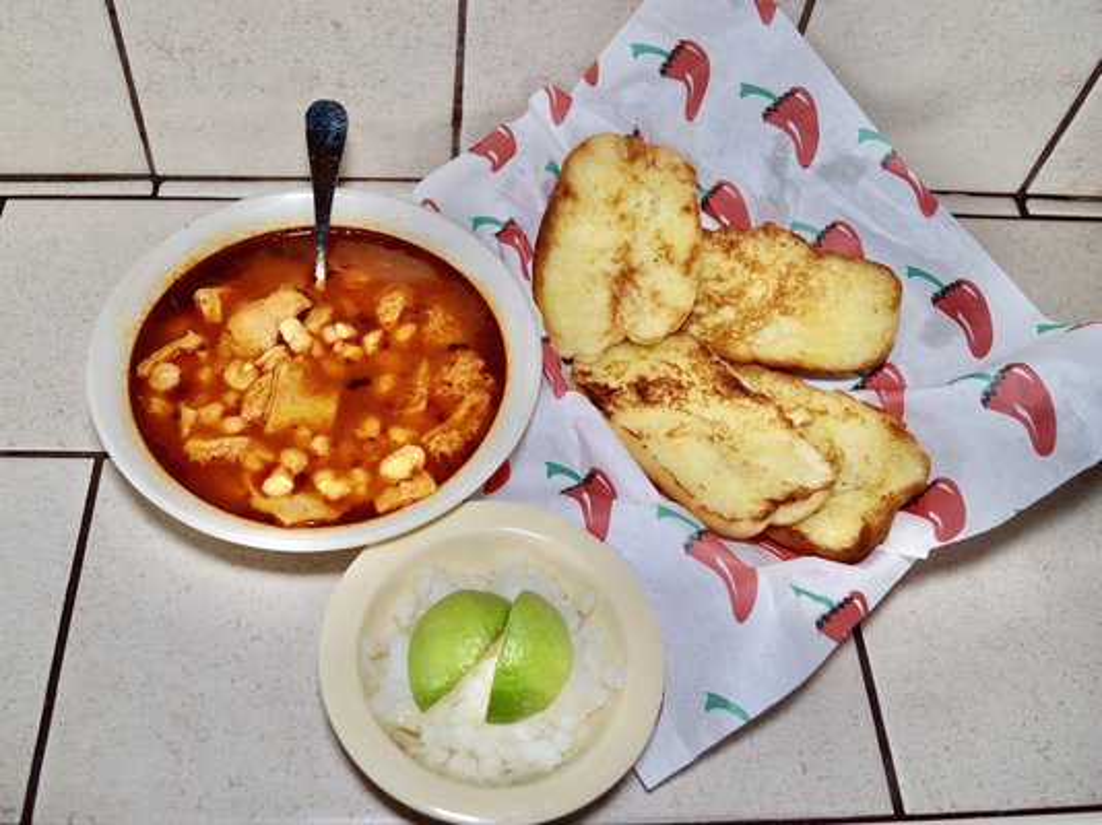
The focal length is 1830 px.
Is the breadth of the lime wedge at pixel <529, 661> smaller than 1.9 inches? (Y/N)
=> Y
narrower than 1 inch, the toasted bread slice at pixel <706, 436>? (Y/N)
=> N
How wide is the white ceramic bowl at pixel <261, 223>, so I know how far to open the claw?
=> 7.8 inches
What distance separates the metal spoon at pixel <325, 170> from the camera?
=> 32.5 inches
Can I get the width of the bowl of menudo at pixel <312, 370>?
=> 7.8 inches
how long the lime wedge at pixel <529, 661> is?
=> 2.0 inches
